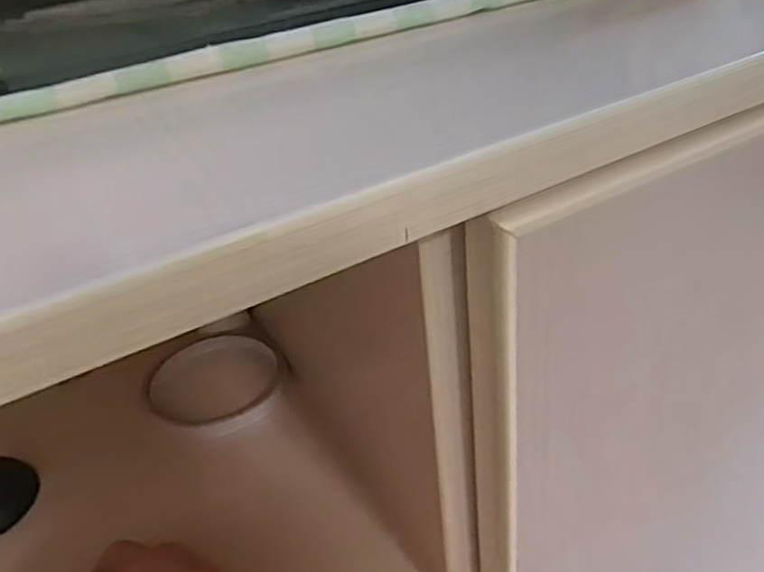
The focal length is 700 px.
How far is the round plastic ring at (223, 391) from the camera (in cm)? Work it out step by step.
Edges: (147, 385), (280, 385)
Real size ≈ 8.2 cm
Size in the image = 280 - 147 = 133 px
Depth = focal length * real size / size in the image = 700 * 8.2 / 133 = 43.2 cm
